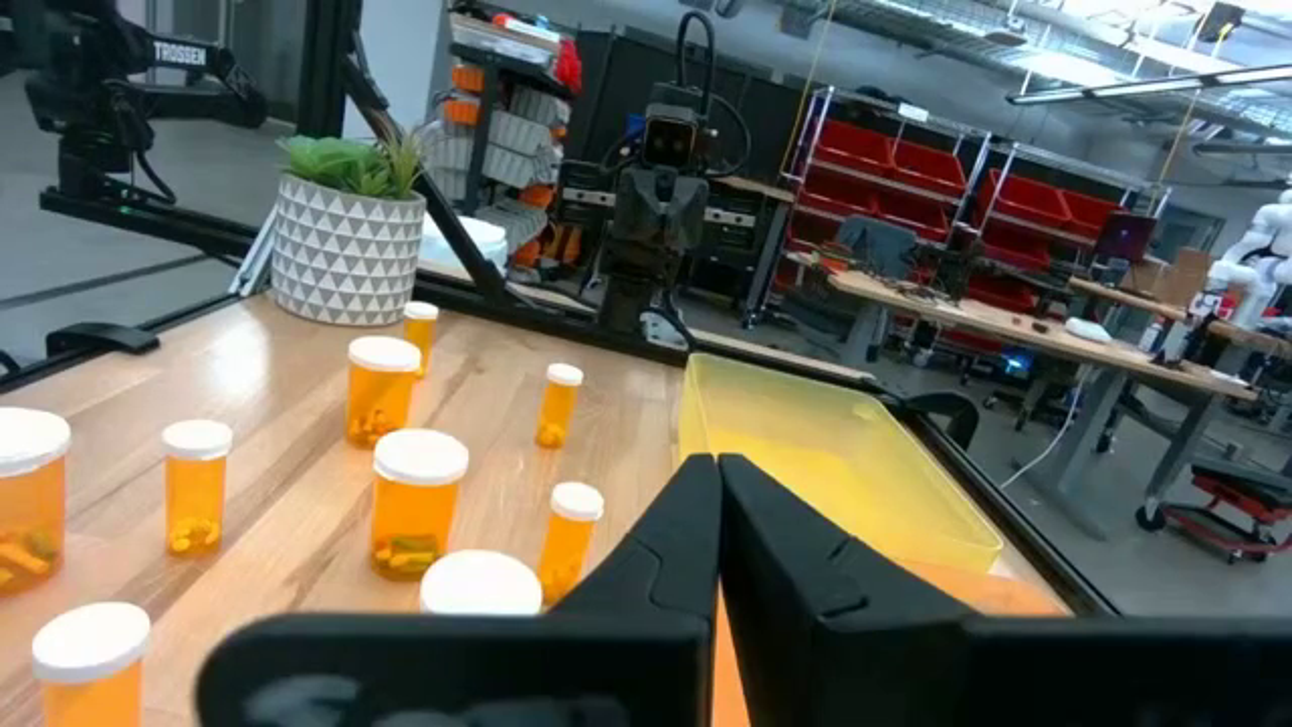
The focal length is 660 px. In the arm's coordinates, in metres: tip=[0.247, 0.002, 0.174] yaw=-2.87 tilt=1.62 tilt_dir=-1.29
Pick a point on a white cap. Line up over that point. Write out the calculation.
White cap: pixel (91, 643)
Spot straight below the gripper: below the picture
Error right in the picture ≈ -0.147 m
Error up in the picture ≈ 0.058 m
Picture right, in the arm's axes = (cos(yaw), sin(yaw)) = (cos(-2.87), sin(-2.87)) = (-0.963, -0.268)
Picture up, in the arm's axes = (-sin(yaw), cos(yaw)) = (0.268, -0.963)
Move = error right × picture right + error up × picture up = -0.147 × (-0.963, -0.268) + 0.058 × (0.268, -0.963) = (0.157, -0.016) m
Goal = tip + move = (0.247, 0.002) + (0.157, -0.016) = (0.404, -0.014) m
Distance to move = √(0.157² + (-0.016)²) = 0.158 m
Lined up before moving (within 0.02 m)? 0.158 ≥ 0.02, so no
